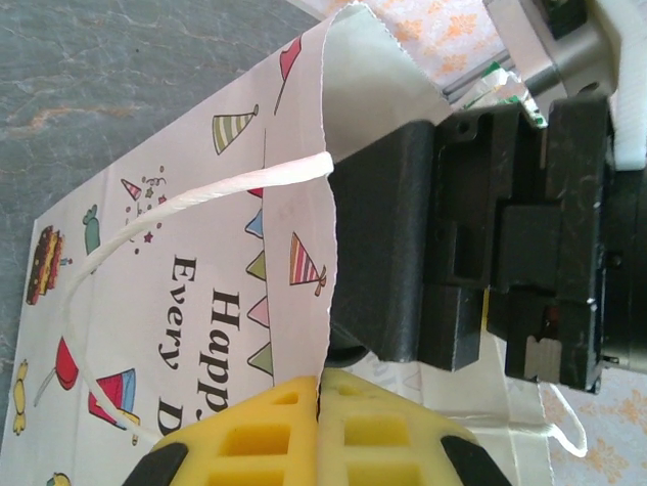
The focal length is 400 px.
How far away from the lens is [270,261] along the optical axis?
0.108 metres

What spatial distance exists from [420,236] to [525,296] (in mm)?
26

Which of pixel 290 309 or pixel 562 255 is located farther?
pixel 290 309

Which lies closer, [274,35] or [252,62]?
[252,62]

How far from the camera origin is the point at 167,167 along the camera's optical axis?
0.155m

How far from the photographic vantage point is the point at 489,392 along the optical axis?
17.3cm

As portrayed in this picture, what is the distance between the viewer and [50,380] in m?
0.207

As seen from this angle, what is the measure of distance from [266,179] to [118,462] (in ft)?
0.447

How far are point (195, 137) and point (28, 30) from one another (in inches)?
11.64

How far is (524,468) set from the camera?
0.514ft

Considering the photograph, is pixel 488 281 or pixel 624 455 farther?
pixel 624 455

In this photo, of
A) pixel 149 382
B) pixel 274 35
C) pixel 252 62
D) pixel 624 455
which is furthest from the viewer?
pixel 624 455

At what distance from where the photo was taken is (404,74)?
14.0 centimetres

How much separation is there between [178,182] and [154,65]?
0.998ft

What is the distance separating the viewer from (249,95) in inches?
4.86

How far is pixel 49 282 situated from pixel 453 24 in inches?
28.11

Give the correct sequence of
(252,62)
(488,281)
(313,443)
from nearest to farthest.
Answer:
(313,443)
(488,281)
(252,62)

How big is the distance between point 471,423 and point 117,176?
19.3cm

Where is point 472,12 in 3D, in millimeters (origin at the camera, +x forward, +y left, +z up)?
(665, -248, 383)

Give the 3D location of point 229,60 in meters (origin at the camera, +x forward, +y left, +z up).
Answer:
(0.453, 0.107, 0.206)

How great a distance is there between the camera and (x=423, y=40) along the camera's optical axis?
2.341ft

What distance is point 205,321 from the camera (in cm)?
12.5

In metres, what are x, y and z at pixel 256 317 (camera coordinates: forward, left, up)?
(0.110, 0.019, -0.021)
